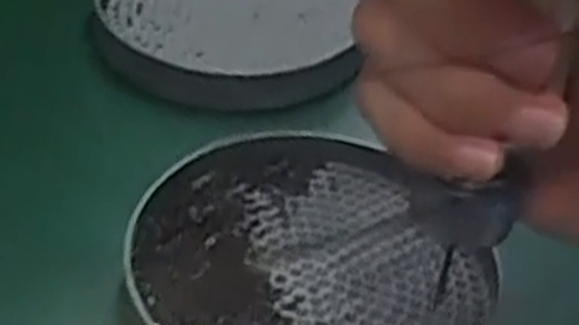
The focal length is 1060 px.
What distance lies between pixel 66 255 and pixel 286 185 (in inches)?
3.12

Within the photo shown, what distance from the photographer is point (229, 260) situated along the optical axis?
33.9 cm

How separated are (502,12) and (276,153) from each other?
6.47 inches

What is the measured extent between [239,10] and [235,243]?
14.3cm

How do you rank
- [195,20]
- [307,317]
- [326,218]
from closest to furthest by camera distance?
[307,317] < [326,218] < [195,20]

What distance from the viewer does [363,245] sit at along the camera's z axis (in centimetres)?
35.0

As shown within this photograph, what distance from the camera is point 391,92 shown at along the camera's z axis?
0.805 ft

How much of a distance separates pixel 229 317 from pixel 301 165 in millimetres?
75

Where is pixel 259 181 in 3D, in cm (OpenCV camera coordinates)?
(-1.0, 0.7, 36.7)

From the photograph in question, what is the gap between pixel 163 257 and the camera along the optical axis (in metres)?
0.33

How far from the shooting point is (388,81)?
24.5cm

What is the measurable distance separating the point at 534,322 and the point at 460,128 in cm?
11.5

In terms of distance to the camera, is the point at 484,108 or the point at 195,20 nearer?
the point at 484,108

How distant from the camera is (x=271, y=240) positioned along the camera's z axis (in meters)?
0.35

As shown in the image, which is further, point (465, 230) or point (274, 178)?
point (274, 178)

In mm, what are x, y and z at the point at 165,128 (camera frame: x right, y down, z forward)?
(-47, -13, 404)

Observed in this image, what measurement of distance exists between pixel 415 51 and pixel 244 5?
0.23 metres

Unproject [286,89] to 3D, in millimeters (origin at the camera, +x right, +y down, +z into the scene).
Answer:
(-1, -28, 402)

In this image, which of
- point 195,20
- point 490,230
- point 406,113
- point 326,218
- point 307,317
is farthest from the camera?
point 195,20

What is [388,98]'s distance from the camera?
247mm

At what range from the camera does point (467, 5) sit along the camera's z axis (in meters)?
0.22

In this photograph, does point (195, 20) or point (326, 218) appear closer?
point (326, 218)

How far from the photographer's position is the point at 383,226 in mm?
357
